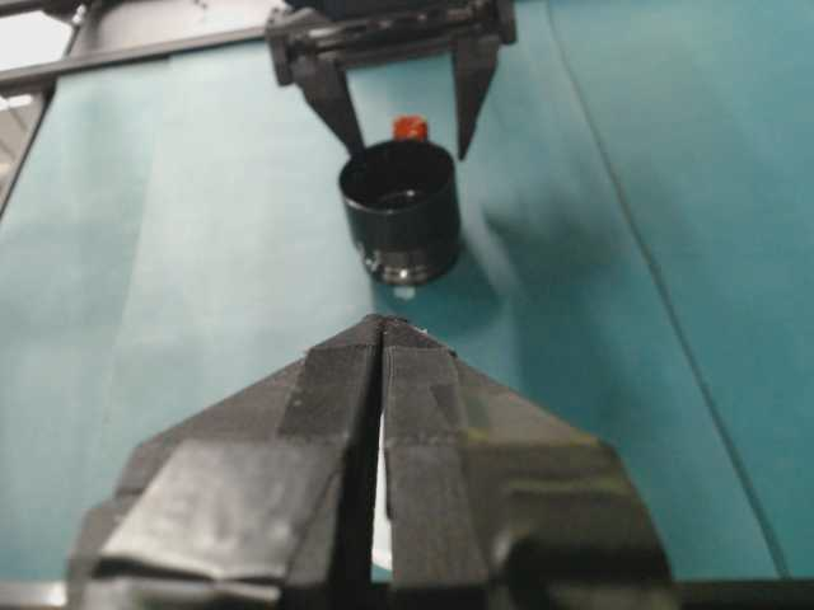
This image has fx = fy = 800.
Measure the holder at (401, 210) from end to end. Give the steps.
Actual span ≈ 9.3 cm
Edge pixels: (392, 140), (409, 285)
Span in pixels = √((409 − 392)² + (285 − 140)²) = 146 px
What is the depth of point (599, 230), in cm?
52.7
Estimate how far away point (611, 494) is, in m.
0.061
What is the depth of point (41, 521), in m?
0.421
